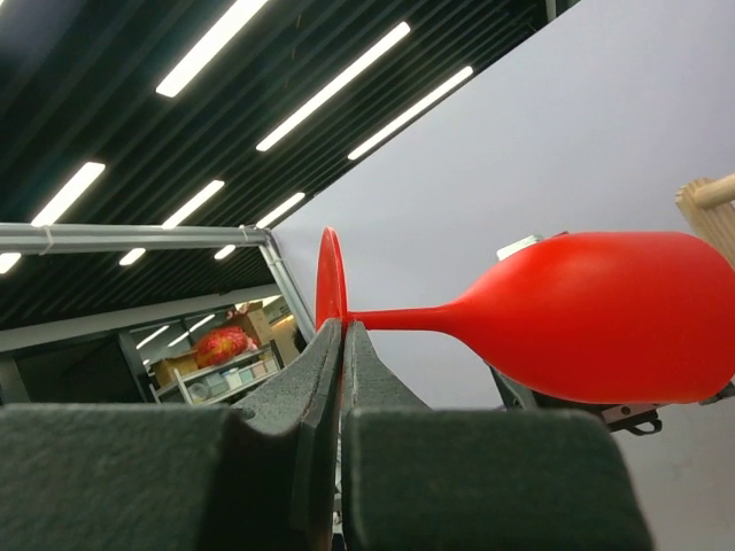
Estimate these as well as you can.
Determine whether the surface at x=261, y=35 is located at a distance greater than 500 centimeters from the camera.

No

